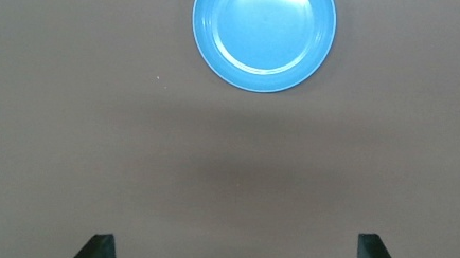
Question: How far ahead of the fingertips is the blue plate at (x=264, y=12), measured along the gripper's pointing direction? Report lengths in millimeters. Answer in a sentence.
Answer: Depth-wise, along the approach, the blue plate at (x=264, y=12) lies in front of the fingers by 424 millimeters.

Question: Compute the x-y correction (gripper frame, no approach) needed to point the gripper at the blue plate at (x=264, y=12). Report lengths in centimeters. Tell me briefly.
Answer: Shift 1.0 centimeters right and 13.2 centimeters up.

